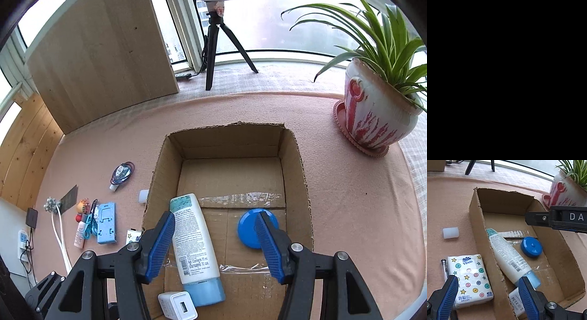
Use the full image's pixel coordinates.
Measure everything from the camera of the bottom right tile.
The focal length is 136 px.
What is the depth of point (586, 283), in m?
0.296
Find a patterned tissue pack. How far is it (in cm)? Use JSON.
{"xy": [470, 279], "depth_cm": 18.4}
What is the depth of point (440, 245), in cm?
23.4
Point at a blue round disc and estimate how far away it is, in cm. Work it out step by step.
Position in the image: (531, 247)
Endpoints: (522, 238), (539, 255)
Size in the image = sqrt((539 - 522)^2 + (255 - 238)^2) = 24 px
Real size ≈ 5.1 cm
Depth = focal length * real size / size in the image = 136 * 5.1 / 24 = 28.9 cm
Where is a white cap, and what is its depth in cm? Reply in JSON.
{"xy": [450, 233], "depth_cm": 24.3}
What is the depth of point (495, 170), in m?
0.529
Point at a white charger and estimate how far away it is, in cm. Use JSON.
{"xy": [515, 301], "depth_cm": 17.3}
